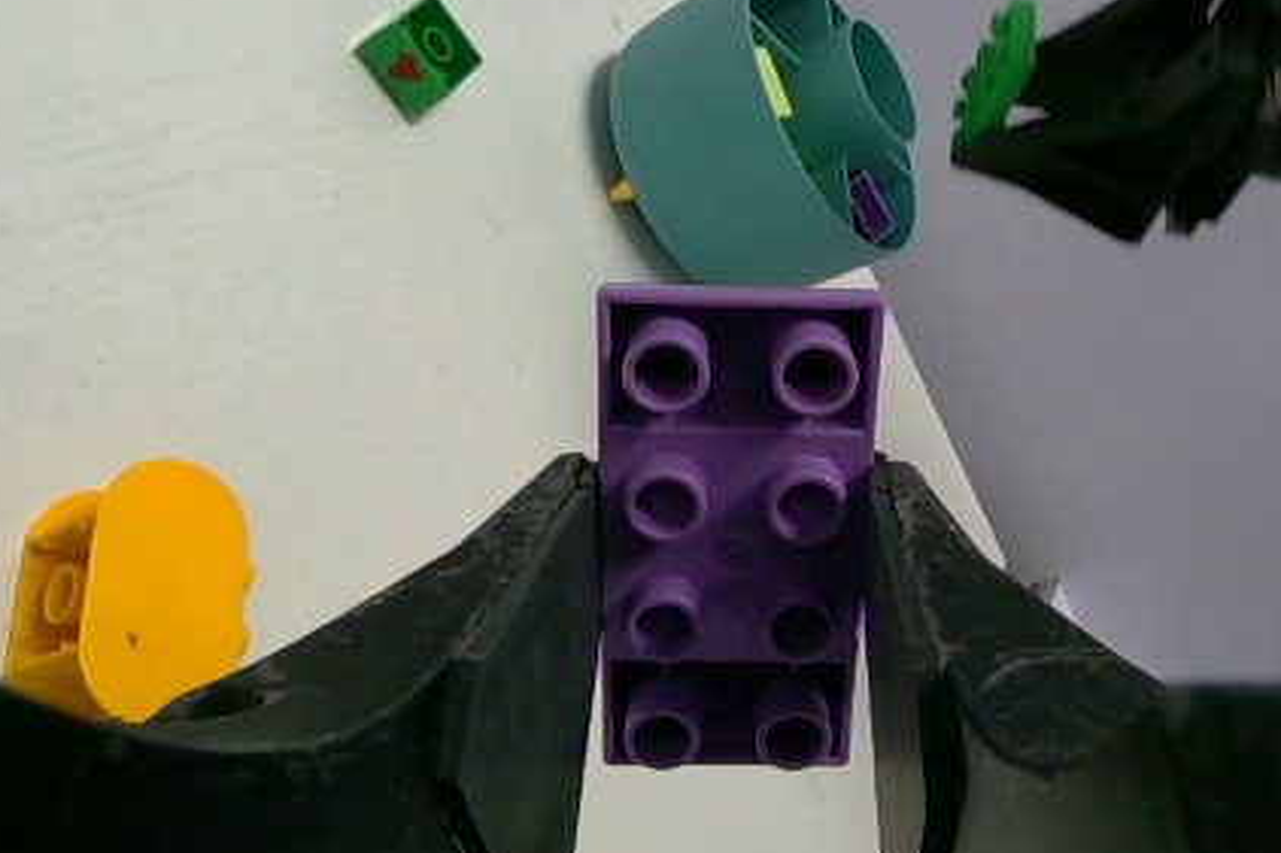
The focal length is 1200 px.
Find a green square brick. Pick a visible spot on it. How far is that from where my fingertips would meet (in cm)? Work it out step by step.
Where the fingertips would meet: pixel (736, 485), depth ≈ 14.9 cm
Green square brick: pixel (420, 53), depth ≈ 42.7 cm
Ahead = object depth - fingertip depth = 42.7 - 14.9 = 27.8 cm
Right of the fingertips ≈ -12.4 cm
Down from the fingertips ≈ -12.4 cm
Straight-line distance = √(ahead² + right² + down²) = √(27.8² + (-12.4)² + (-12.4)²) = 32.9 cm
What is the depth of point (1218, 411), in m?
0.785
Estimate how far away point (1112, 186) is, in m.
0.442
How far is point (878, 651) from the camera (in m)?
0.121
